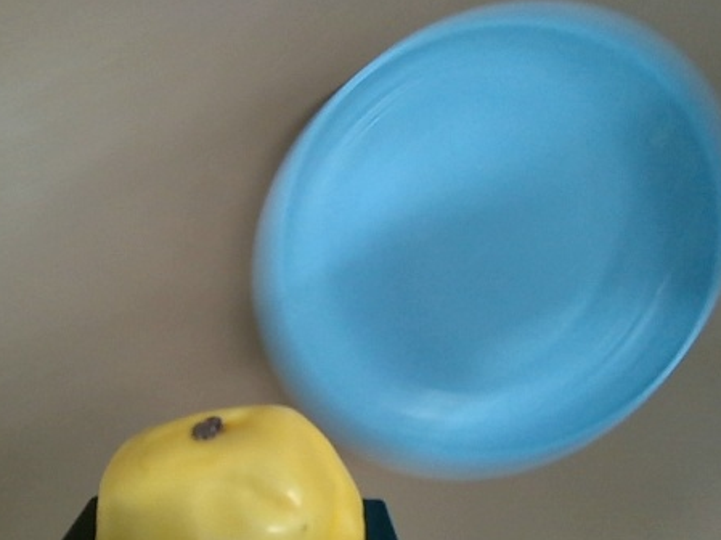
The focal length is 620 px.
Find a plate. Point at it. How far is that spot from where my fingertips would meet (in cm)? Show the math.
Where the fingertips would meet: pixel (241, 527), depth ≈ 16.4 cm
Plate: pixel (496, 233), depth ≈ 28.6 cm
Ahead = object depth − fingertip depth = 28.6 − 16.4 = 12.2 cm
Right of the fingertips ≈ 11.0 cm
Down from the fingertips ≈ -9.1 cm
Straight-line distance = √(ahead² + right² + down²) = √(12.2² + 11.0² + (-9.1)²) = 18.8 cm
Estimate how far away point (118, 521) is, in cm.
13.6
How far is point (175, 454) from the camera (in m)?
0.139
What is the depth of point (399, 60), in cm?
25.6
